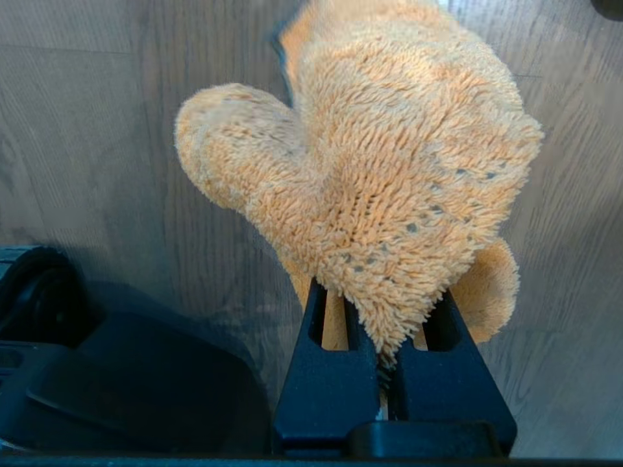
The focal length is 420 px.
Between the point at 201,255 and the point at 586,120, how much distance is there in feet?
1.441

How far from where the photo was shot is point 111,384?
0.347 m

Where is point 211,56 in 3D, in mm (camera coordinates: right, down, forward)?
(-91, -162, 383)

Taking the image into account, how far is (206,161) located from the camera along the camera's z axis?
0.140m

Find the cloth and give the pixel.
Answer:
(374, 163)

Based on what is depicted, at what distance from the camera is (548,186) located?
435mm

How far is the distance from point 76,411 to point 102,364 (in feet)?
0.201

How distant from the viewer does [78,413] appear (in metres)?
0.306

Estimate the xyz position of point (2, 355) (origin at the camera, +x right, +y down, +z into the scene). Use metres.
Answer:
(-0.239, 0.094, 0.331)

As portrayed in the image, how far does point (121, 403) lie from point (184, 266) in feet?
0.617

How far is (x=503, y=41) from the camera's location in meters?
0.366

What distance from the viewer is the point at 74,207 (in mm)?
467

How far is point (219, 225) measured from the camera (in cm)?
47.3

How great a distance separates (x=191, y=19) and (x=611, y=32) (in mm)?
379

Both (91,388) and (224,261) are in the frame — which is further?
(224,261)

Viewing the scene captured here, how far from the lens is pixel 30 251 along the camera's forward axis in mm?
439

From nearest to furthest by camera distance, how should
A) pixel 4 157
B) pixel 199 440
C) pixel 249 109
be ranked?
pixel 249 109, pixel 199 440, pixel 4 157
